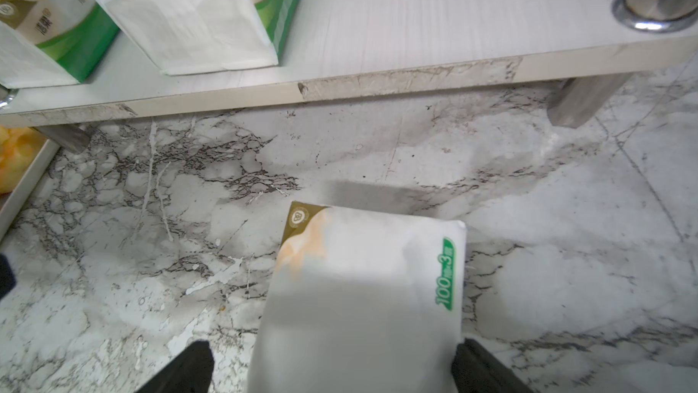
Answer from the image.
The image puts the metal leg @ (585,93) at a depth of 15 cm.
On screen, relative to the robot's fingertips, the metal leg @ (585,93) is higher.
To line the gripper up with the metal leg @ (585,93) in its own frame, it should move 15 cm to the right and 8 cm up.
